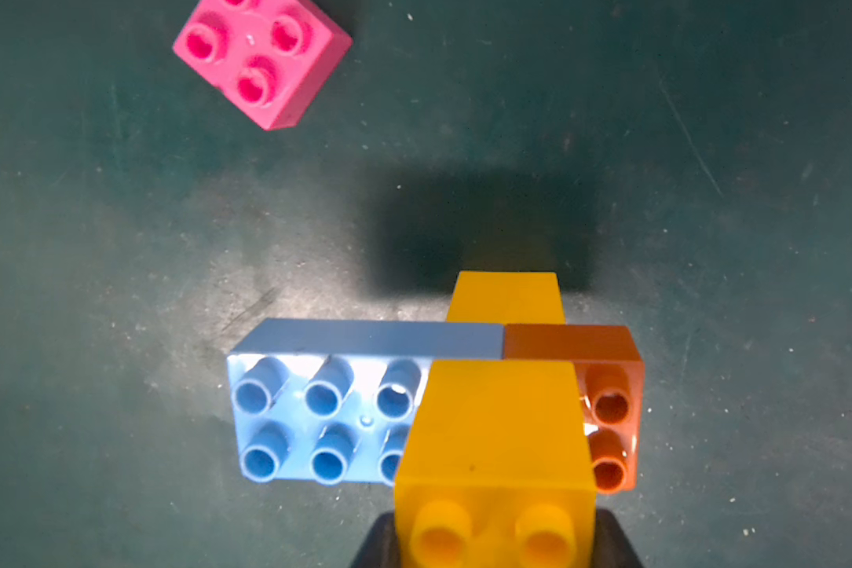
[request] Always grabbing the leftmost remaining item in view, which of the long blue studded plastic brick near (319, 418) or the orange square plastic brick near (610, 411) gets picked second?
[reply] the orange square plastic brick
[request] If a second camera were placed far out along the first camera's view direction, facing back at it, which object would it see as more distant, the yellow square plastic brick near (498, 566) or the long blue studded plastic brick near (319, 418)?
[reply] the yellow square plastic brick
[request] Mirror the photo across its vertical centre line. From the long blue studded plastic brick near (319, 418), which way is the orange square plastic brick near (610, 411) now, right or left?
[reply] left
